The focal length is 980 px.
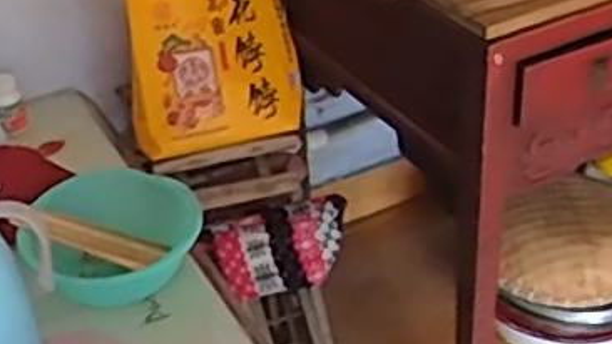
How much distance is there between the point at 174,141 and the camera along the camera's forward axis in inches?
68.14

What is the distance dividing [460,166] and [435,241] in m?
0.883

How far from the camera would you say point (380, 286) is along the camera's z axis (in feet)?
7.181

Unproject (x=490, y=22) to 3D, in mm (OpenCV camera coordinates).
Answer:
(251, -203, 1320)

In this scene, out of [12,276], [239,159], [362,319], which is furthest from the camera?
[362,319]

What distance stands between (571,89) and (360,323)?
855 mm

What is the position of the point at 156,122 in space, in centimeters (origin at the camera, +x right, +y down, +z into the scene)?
(-26.3, -8.7, 171.7)

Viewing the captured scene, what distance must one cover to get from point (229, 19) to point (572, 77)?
2.048 feet

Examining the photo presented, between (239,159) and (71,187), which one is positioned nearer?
(71,187)

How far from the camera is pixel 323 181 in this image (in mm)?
2312

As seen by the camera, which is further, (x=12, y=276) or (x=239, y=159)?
(x=239, y=159)

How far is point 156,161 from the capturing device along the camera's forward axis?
1.769 meters

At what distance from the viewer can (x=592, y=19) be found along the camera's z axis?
139.6 centimetres

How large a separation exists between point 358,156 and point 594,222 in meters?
0.607

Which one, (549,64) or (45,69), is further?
(45,69)

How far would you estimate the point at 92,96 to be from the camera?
6.417 feet

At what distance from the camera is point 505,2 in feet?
4.369

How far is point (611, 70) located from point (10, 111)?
40.86 inches

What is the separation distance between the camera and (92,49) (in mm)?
1913

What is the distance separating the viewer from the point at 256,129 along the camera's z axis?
1.771 m

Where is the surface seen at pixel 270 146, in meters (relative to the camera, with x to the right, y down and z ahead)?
(-0.067, -0.049, 1.823)

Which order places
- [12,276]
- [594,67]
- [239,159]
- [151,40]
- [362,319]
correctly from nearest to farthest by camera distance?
1. [12,276]
2. [594,67]
3. [151,40]
4. [239,159]
5. [362,319]

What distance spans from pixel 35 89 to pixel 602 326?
118.5 cm
